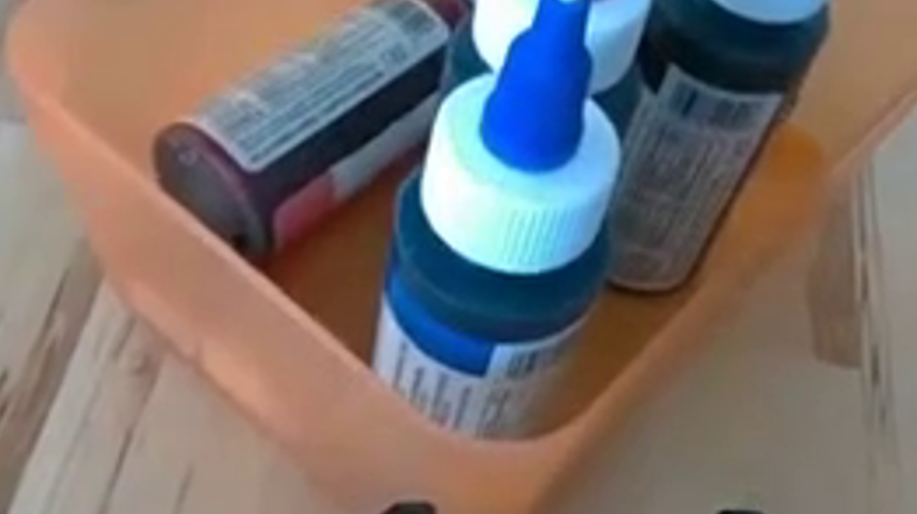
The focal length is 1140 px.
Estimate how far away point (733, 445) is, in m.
0.254
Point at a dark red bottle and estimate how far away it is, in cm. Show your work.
Position in the image: (299, 99)
Edge pixels: (291, 54), (372, 180)
Span in pixels = sqrt((372 - 291)^2 + (180 - 54)^2) = 150 px
Physical span: about 3.1 cm
Distance = focal length * physical span / span in pixels = 1140 * 3.1 / 150 = 23.6 cm
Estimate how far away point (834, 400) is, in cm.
26.5
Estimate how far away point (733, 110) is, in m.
0.215
